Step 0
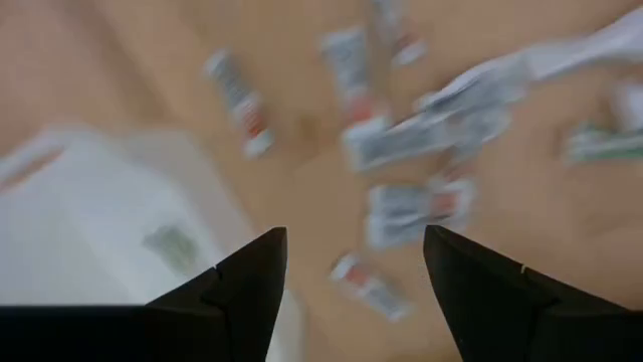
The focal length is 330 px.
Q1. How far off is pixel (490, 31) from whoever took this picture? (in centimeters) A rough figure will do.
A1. 18

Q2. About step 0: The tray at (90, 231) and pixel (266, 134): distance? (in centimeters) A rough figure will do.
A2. 16

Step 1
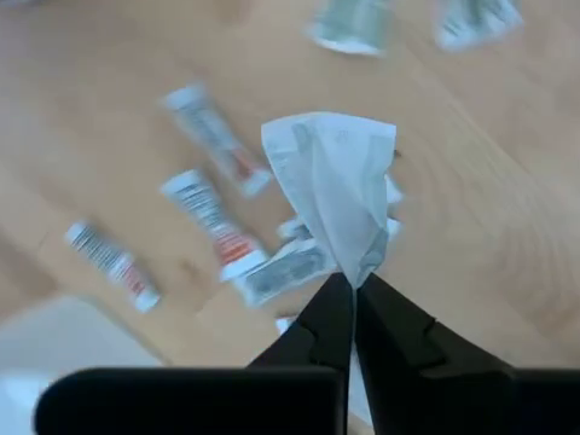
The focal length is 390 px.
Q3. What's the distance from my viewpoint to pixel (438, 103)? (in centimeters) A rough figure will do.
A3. 17

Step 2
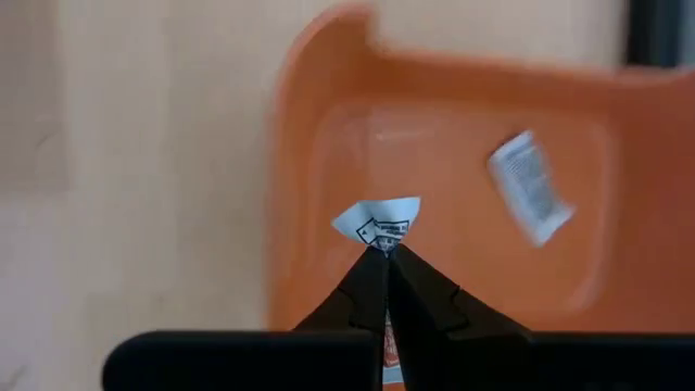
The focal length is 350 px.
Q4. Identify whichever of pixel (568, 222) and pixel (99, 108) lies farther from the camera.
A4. pixel (568, 222)

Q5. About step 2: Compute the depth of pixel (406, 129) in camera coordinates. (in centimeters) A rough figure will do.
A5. 19

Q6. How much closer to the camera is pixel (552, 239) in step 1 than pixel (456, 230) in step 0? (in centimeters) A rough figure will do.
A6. 4

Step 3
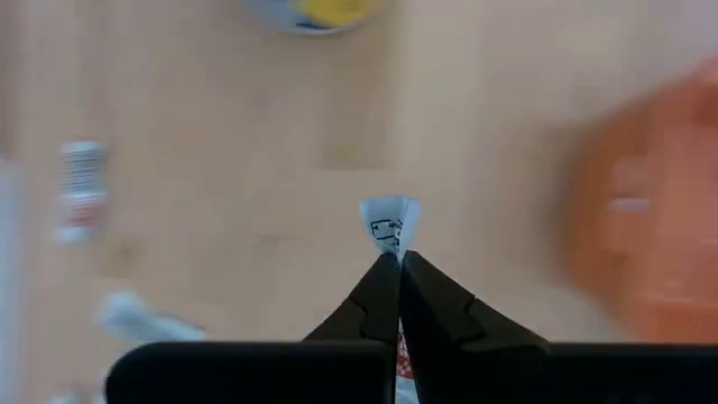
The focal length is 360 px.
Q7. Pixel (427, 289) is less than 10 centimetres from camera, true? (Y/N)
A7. Y

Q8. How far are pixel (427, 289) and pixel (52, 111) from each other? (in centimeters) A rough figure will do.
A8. 26

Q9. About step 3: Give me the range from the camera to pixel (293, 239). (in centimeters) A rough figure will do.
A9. 23

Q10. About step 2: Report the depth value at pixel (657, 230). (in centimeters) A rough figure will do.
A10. 18

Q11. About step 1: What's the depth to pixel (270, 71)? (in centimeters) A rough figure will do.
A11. 18

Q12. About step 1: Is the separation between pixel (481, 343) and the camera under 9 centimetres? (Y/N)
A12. N

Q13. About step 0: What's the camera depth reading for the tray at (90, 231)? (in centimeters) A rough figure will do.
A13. 24

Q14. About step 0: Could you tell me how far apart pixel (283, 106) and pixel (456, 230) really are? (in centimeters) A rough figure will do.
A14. 14

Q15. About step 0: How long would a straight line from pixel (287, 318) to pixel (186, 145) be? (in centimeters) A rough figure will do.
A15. 15

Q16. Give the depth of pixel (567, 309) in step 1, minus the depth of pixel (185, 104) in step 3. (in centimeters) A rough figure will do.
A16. -4

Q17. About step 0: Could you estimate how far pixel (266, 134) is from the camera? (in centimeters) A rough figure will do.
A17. 21

